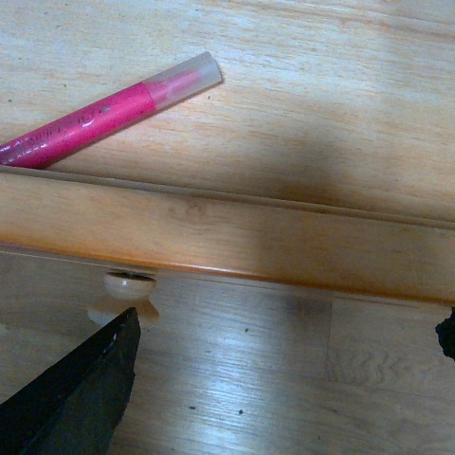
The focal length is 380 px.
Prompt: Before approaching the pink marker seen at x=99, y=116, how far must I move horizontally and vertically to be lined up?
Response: left 0.073 m, up 0.033 m

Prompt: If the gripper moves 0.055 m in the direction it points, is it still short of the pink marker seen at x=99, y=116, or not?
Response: yes

